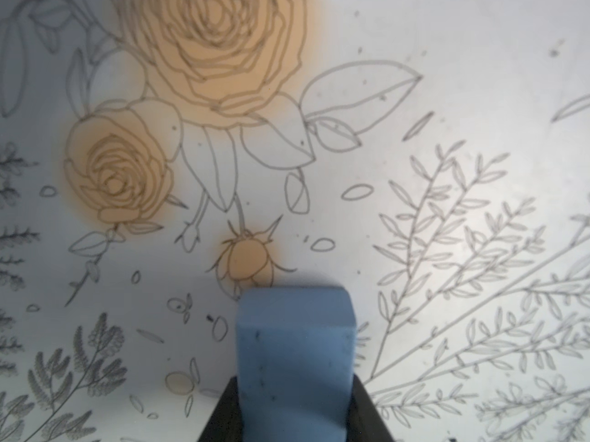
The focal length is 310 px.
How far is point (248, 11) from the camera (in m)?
0.062
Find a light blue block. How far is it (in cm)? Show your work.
Pixel: (295, 325)
Edges: (238, 388), (351, 388)
Apparent size = 351 − 238 = 113 px
Physical size ≈ 2.8 cm
Depth = focal length × physical size / apparent size = 310 × 2.8 / 113 = 7.7 cm
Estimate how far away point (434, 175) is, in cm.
7.2
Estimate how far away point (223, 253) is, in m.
0.082
